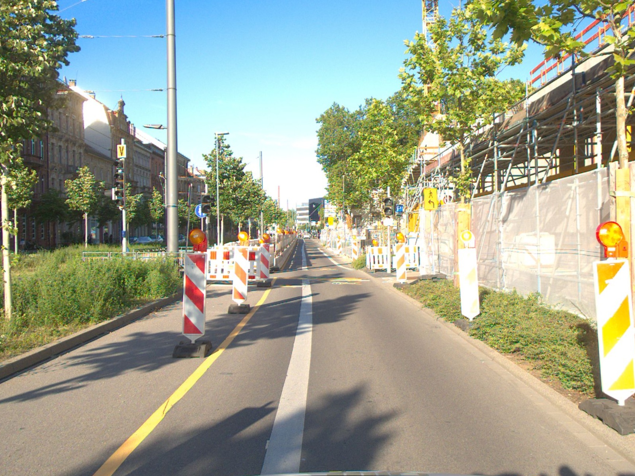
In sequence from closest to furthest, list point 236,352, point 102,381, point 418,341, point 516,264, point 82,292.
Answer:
point 102,381 < point 236,352 < point 418,341 < point 82,292 < point 516,264

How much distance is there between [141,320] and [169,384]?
17.1ft

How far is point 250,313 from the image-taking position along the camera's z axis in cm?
1273

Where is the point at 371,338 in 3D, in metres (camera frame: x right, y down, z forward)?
(0.81, 1.45, 9.63)

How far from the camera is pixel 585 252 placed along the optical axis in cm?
921

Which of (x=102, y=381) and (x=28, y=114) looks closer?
(x=102, y=381)

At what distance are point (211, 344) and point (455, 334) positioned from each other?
3844 mm

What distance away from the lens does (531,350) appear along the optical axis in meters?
7.70

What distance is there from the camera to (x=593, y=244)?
897cm

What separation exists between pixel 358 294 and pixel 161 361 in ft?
31.2

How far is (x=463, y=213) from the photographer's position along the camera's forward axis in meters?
15.8

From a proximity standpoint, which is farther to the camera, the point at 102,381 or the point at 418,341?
the point at 418,341

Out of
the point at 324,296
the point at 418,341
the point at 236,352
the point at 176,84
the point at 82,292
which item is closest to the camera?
the point at 236,352

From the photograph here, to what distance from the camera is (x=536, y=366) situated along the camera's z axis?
24.0 ft

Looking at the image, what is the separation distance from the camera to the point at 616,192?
7178mm

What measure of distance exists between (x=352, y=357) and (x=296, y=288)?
10.7 meters

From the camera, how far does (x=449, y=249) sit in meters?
19.8

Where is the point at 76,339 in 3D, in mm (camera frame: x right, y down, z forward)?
(-3307, 1326, 8961)

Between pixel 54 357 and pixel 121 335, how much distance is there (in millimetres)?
1842

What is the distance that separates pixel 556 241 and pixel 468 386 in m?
6.60

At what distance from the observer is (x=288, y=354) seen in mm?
8316

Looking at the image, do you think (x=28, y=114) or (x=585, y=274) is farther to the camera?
(x=28, y=114)

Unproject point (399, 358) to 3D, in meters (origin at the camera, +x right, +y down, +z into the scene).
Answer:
(1.04, 1.45, 8.09)
